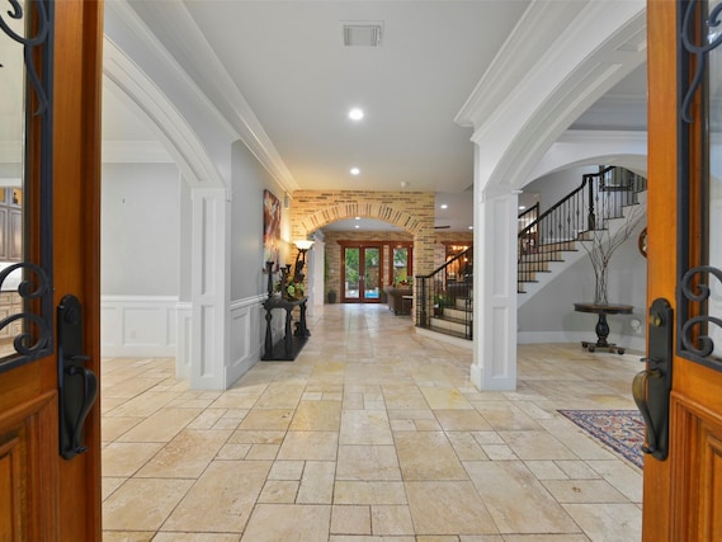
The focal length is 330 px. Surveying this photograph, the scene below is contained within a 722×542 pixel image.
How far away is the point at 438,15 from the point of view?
209 cm

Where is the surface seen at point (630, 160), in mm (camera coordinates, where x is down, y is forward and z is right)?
(-1365, 4040, 3321)

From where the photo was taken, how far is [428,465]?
2.05m

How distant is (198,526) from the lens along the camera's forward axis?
1565 mm

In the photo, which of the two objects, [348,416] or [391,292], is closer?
[348,416]

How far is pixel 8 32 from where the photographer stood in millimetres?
610

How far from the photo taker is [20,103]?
0.68 metres

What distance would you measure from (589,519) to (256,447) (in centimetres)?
196

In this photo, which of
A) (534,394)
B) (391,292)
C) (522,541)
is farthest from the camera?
(391,292)

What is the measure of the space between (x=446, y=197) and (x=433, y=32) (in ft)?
20.2

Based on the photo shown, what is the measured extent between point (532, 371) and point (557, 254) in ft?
8.24

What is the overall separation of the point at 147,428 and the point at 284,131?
3.28 metres

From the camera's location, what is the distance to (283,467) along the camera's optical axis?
2.02 metres

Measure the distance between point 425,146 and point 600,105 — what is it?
189 centimetres

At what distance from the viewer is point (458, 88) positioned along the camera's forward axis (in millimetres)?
2946

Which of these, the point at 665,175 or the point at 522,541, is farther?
the point at 522,541

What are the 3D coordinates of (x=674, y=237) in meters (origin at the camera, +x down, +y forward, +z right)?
(-0.08, 0.76, 0.73)

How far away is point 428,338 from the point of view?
6059 millimetres

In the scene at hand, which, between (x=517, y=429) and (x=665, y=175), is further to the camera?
(x=517, y=429)

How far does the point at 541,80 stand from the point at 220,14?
7.50 ft

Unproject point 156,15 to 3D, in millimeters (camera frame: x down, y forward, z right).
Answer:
(-1596, 2027, -1278)

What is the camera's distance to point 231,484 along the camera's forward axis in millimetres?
1863

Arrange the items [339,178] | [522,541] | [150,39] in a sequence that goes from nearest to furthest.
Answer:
[522,541] → [150,39] → [339,178]
